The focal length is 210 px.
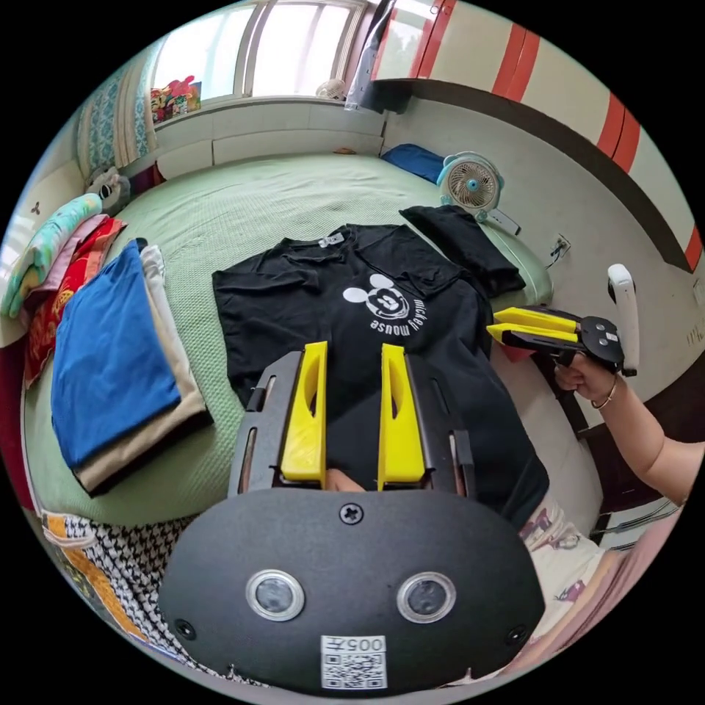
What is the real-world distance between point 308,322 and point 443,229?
1.403 ft

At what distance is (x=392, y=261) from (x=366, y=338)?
8.71 inches

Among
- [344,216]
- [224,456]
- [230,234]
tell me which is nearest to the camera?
[224,456]

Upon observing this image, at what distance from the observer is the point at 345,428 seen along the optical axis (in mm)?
260

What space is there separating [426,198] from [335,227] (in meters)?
0.565

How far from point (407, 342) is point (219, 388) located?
0.297 meters

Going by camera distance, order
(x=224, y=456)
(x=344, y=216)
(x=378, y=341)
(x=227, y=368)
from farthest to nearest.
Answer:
(x=344, y=216), (x=378, y=341), (x=227, y=368), (x=224, y=456)

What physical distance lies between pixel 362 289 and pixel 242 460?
355 mm

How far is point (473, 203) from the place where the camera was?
64.2 cm

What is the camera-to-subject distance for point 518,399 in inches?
34.87

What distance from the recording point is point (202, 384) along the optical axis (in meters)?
0.247

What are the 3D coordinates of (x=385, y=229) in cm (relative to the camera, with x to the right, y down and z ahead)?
(7.8, -33.7, 48.1)

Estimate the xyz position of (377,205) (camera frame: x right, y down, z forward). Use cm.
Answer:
(7.2, -48.8, 55.9)

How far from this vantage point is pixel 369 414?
0.895ft

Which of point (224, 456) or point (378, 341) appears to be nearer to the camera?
point (224, 456)

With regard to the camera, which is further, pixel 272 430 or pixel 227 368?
pixel 227 368

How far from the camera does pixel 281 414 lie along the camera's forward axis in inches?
3.10

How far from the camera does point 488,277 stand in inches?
15.79

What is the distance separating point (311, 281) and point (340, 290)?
57 mm

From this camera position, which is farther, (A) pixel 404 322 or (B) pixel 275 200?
(B) pixel 275 200

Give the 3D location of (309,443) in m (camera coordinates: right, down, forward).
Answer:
(-0.017, 0.032, 0.071)

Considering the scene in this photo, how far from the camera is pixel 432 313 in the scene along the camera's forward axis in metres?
0.369

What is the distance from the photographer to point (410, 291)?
38.7 cm
